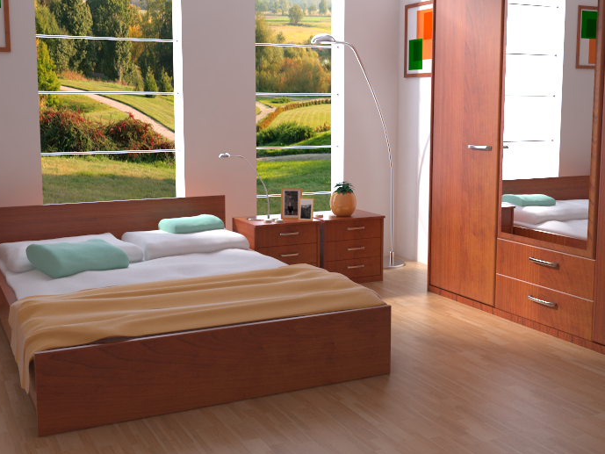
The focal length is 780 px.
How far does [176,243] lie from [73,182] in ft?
9.51

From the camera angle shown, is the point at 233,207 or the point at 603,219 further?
the point at 233,207

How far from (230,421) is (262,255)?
1528mm

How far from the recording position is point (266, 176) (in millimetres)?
7406

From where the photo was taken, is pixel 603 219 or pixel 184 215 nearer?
pixel 603 219

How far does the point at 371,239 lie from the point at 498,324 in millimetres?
1179

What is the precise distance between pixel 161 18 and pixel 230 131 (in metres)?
2.26

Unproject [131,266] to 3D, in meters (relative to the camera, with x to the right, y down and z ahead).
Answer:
(-0.88, 0.20, 4.02)

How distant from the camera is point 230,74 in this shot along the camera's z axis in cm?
515

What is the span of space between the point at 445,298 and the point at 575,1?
185cm

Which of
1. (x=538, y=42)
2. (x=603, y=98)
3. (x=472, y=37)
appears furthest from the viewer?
(x=472, y=37)

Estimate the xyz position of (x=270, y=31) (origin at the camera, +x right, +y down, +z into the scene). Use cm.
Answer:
(-29, -182, 720)

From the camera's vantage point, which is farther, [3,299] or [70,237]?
[70,237]

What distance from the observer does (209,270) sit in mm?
3904

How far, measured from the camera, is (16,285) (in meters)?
3.64

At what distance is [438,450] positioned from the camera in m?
2.59

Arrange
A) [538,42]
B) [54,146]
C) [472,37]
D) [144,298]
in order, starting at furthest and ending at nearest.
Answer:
[54,146] > [472,37] > [538,42] > [144,298]

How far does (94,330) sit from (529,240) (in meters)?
2.24

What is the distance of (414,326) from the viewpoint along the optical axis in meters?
4.03

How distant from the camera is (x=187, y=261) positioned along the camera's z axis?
4.18 m

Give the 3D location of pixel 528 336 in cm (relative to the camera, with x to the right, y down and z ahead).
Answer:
(111, 54, 384)

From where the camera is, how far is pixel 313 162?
7458 millimetres

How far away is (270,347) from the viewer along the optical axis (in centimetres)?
305
